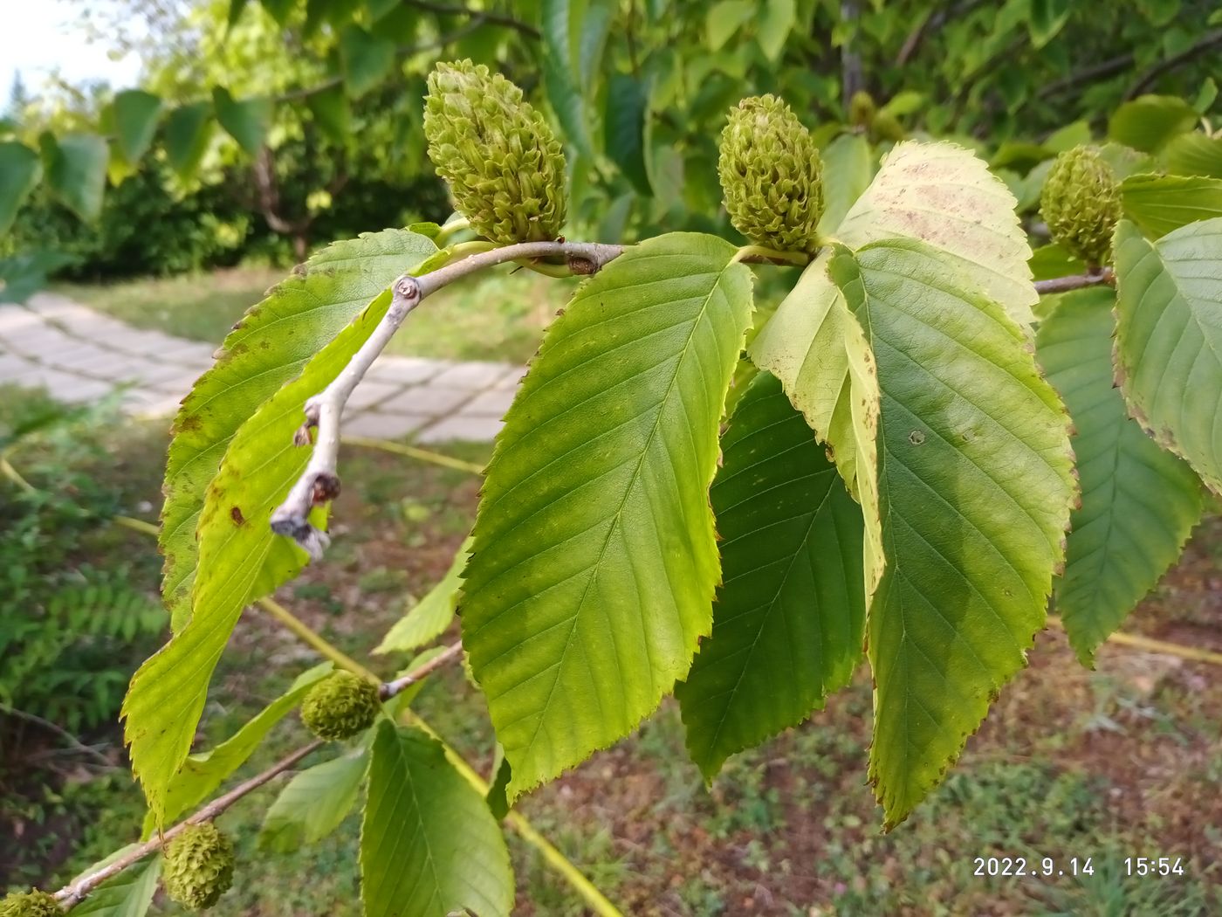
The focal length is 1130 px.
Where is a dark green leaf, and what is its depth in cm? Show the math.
Location: (773, 582)
Edges: (755, 743), (778, 381)
Size in pixels = √((778 - 755)² + (743 - 381)²) = 363 px
True size ≈ 6.5 cm
Distance = focal length · true size / size in pixels = 1130 · 6.5 / 363 = 20.2 cm
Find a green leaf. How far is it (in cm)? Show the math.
Location: (955, 509)
Edges: (895, 822), (955, 265)
Size in pixels = √((955 - 895)² + (822 - 265)²) = 560 px
True size ≈ 8.0 cm
Distance = focal length · true size / size in pixels = 1130 · 8.0 / 560 = 16.1 cm
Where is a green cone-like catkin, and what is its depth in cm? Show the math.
Location: (495, 153)
Edges: (442, 65), (544, 238)
Size in pixels = √((544 - 442)² + (238 - 65)²) = 201 px
True size ≈ 3.1 cm
Distance = focal length · true size / size in pixels = 1130 · 3.1 / 201 = 17.4 cm
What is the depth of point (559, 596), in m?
0.169
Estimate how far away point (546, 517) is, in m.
0.167
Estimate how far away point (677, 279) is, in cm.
17.1
